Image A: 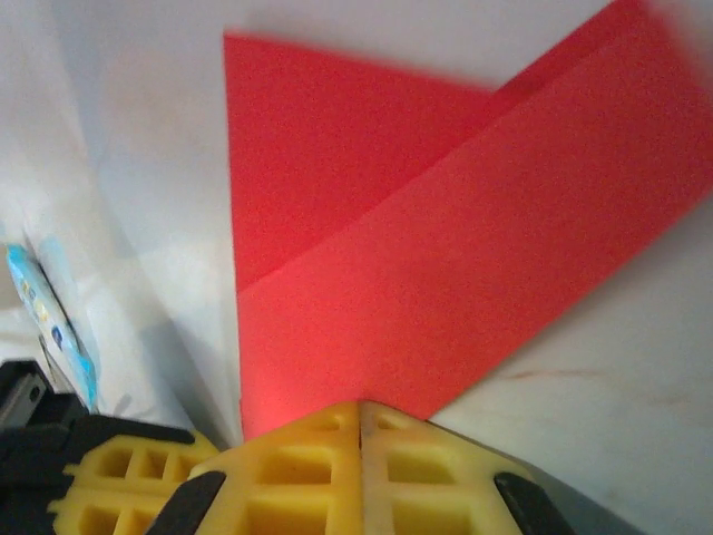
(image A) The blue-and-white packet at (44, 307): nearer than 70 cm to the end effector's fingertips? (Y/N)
Y.

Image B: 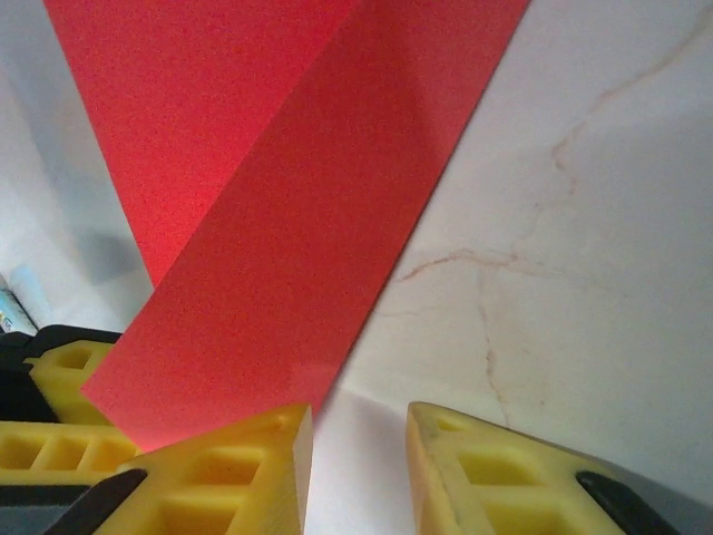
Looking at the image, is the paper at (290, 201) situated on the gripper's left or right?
Left.

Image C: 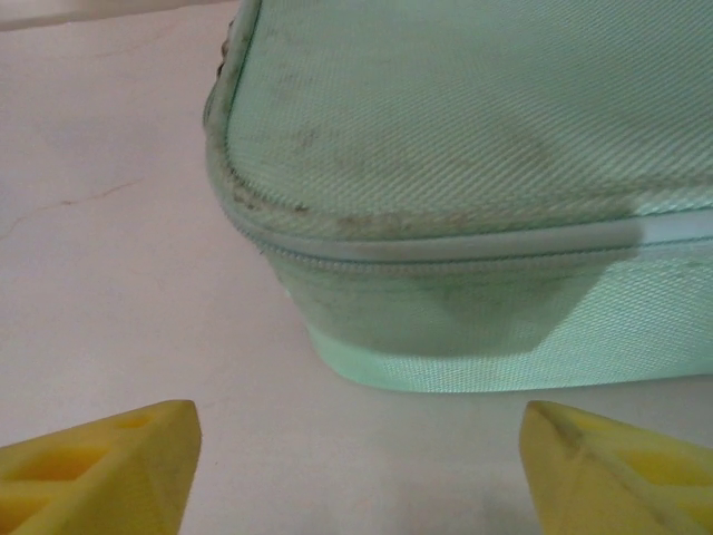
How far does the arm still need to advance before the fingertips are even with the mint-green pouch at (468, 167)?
~2.1 cm.

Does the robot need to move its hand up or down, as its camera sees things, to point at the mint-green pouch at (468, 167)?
Up.

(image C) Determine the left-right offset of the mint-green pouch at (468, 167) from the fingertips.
2.2 cm right.

